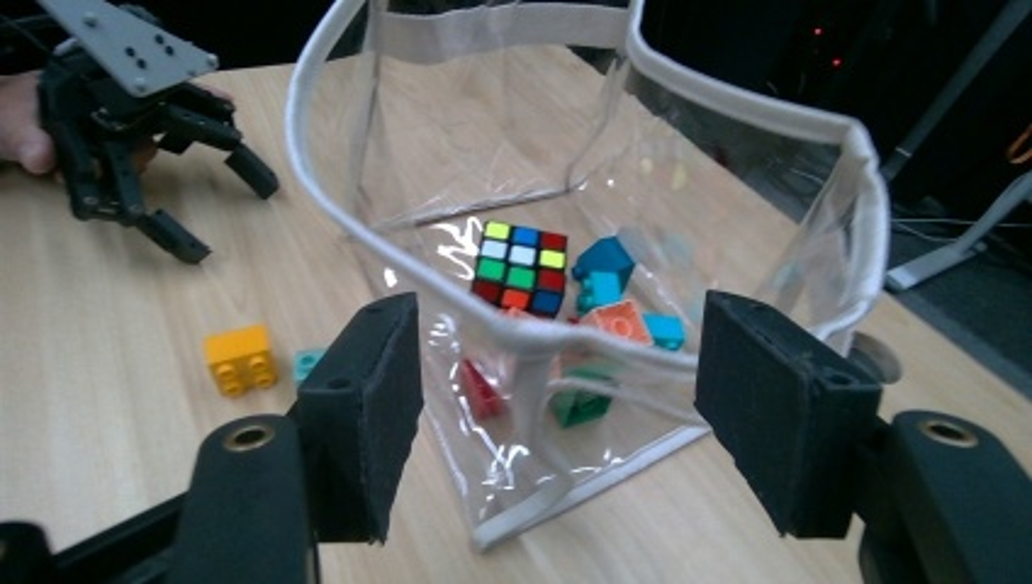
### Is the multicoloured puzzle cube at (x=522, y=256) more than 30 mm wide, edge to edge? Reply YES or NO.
YES

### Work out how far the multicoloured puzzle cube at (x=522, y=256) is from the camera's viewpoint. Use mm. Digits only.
329

